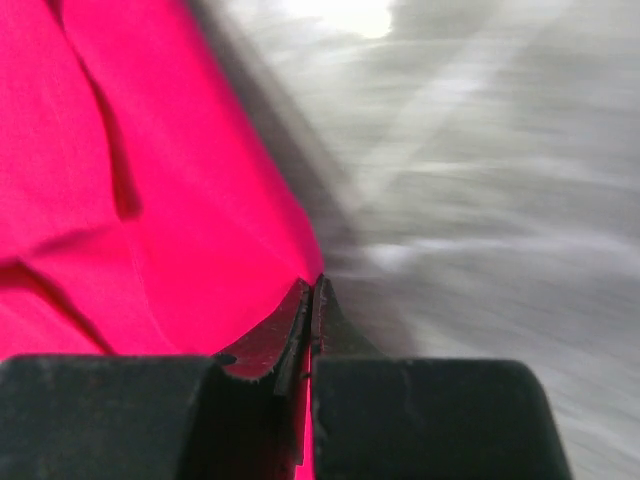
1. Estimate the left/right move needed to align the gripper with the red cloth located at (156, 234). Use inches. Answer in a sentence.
Centering the tool tip on the red cloth located at (156, 234) calls for a sideways translation of 2.9 in to the left.
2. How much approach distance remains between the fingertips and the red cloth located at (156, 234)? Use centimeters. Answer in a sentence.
The axial distance from the jaws to the red cloth located at (156, 234) is 3.5 cm.
